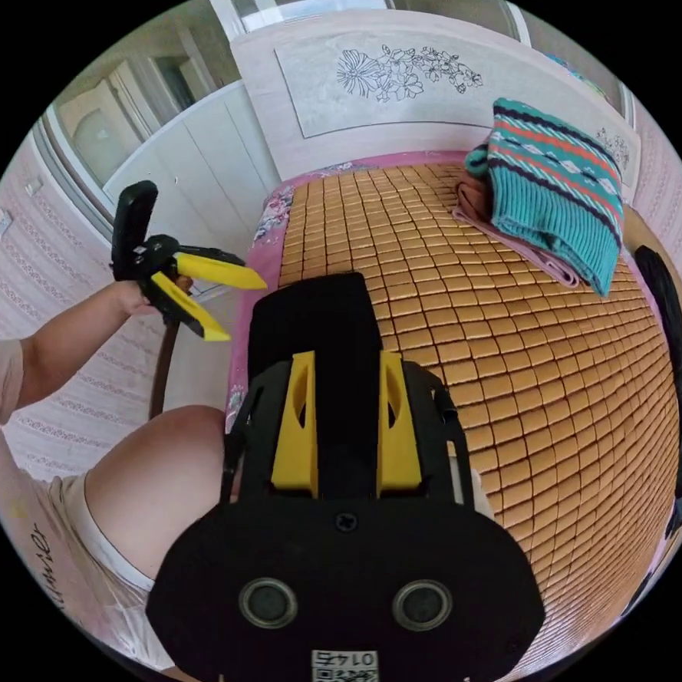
Range to the spot at pixel column 423, row 417? No need to be exact. Reply in plain English.
=> Roughly 74mm.
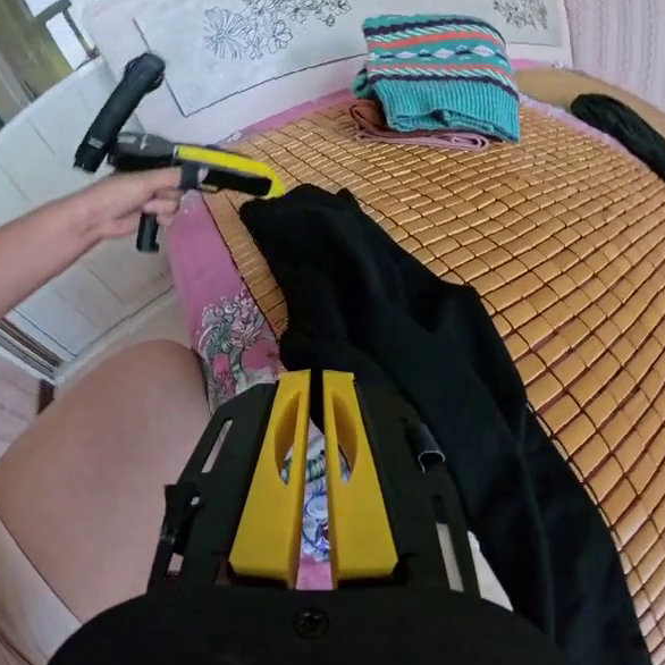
Range to the spot at pixel column 242, row 596? No need to be exact. Reply in plain English.
=> Roughly 41mm.
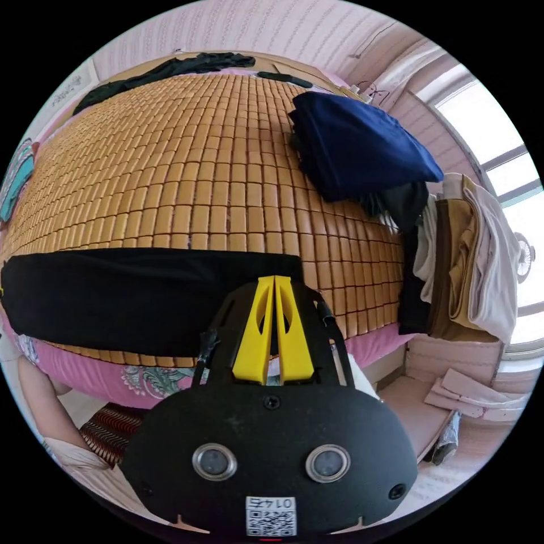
Range to the spot at pixel column 347, row 194? No need to be exact. Reply in plain English.
=> Roughly 193mm.
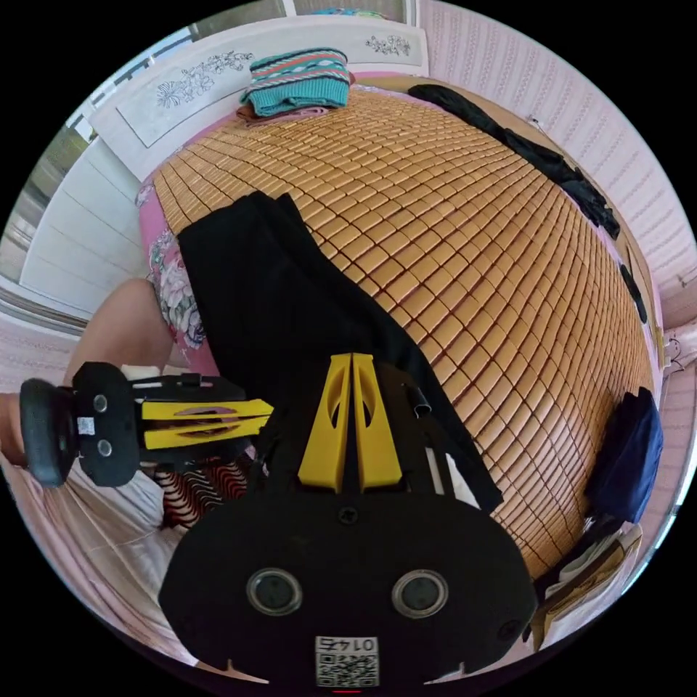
Range to the spot at pixel column 314, row 308? No need to be exact. Reply in plain English.
=> Roughly 204mm.
